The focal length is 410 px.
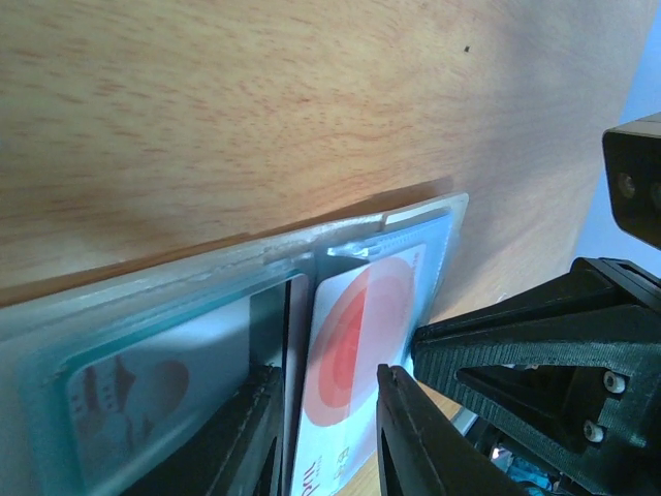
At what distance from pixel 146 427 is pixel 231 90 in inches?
2.48

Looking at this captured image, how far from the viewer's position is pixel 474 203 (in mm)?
190

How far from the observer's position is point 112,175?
0.062m

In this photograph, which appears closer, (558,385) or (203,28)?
(203,28)

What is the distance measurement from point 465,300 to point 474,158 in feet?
0.289

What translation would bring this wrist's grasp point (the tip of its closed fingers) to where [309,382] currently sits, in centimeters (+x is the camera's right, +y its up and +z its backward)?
(-0.5, -0.2, -0.9)

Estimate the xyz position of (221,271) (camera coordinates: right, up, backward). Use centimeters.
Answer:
(-2.1, -0.5, -8.1)

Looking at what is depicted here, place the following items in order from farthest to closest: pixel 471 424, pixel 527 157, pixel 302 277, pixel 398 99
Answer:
1. pixel 471 424
2. pixel 527 157
3. pixel 398 99
4. pixel 302 277

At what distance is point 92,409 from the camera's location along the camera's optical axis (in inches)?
2.51

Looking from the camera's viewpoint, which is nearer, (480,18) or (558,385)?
(480,18)

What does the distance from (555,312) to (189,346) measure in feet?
0.453

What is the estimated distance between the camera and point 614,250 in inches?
22.86

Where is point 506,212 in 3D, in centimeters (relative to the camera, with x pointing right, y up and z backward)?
(10.5, 1.9, -23.6)

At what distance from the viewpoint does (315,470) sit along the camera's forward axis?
124 millimetres

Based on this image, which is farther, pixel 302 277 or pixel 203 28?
pixel 302 277

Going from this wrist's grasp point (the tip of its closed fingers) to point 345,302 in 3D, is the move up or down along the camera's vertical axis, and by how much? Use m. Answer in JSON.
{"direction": "up", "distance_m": 0.019}

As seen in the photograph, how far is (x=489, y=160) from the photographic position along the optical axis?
188 millimetres

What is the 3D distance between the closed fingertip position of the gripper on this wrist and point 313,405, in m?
0.017

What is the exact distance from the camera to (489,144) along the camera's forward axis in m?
0.182

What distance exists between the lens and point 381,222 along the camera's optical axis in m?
0.120

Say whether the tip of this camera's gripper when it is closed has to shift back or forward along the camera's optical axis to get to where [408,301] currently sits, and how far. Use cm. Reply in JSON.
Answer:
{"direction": "forward", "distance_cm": 4.4}

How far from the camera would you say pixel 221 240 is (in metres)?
0.082

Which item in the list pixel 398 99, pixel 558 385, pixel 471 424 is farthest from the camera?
pixel 471 424

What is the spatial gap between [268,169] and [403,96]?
54 mm

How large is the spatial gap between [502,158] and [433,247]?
0.089 metres

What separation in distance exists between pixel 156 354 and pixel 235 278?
0.068 ft

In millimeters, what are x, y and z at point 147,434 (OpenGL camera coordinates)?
(-33, -35, -73)
